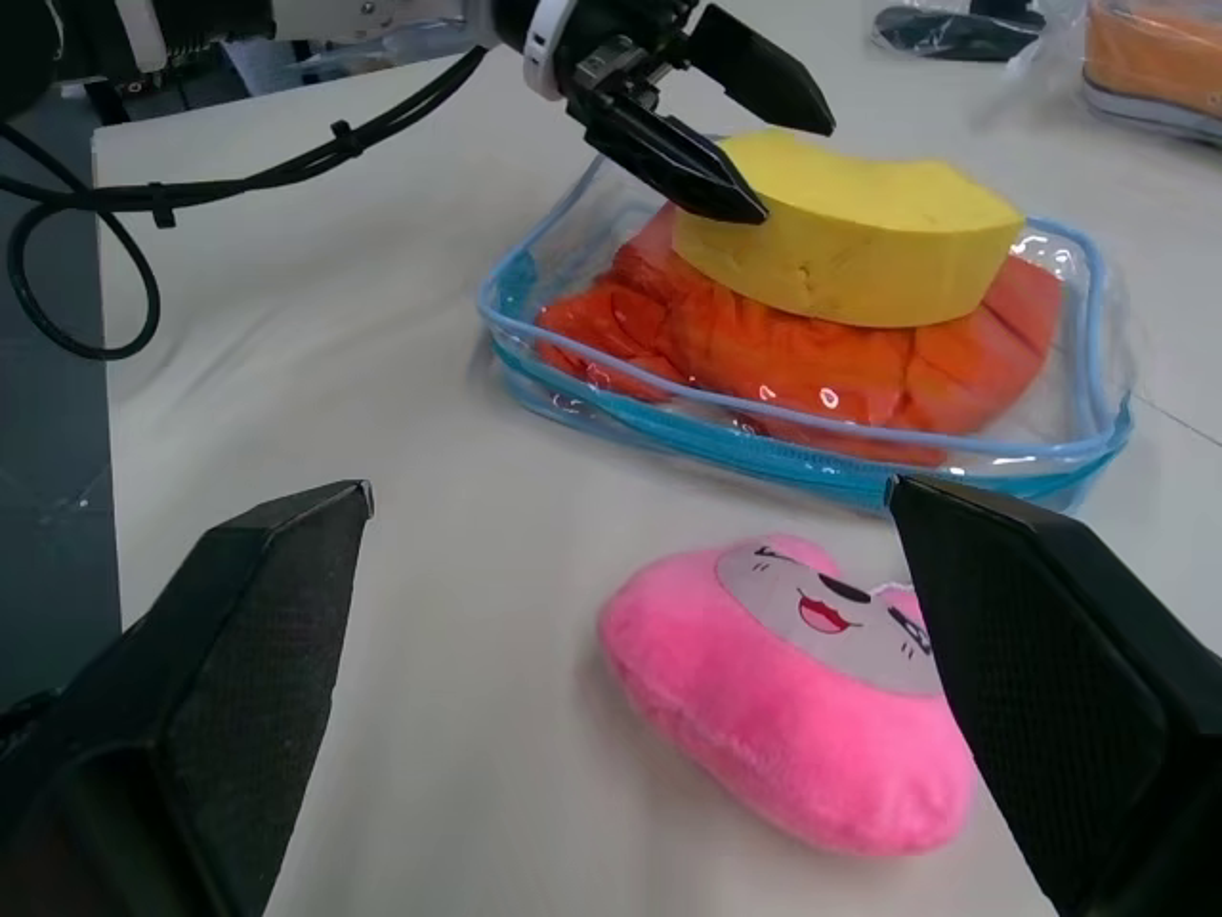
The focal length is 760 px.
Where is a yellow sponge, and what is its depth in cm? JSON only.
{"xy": [867, 243], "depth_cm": 27.2}
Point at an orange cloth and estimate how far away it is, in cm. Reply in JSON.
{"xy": [948, 377], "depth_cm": 28.4}
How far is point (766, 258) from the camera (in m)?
0.290
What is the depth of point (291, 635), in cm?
7.5
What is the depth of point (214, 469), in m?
0.310
